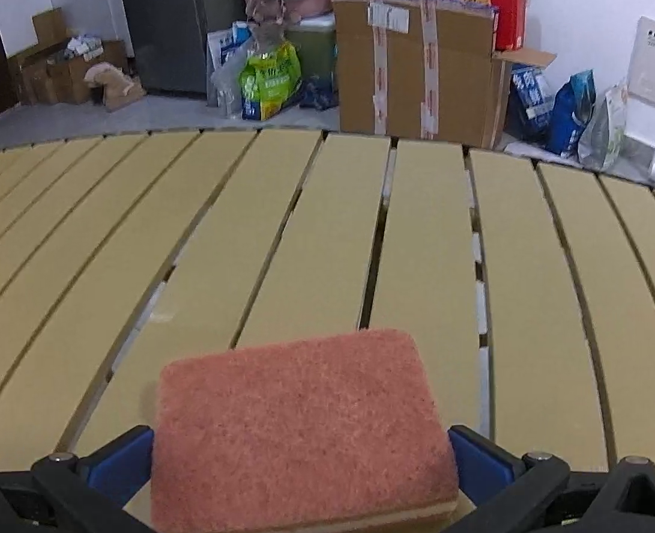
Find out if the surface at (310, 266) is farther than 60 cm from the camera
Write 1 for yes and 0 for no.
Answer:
0
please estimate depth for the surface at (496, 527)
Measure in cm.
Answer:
6 cm.
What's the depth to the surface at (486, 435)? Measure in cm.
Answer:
17 cm.
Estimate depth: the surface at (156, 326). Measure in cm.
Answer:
22 cm.
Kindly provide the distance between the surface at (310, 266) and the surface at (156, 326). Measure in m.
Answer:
0.09 m.
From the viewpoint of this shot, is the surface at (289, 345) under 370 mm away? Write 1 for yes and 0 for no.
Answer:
1
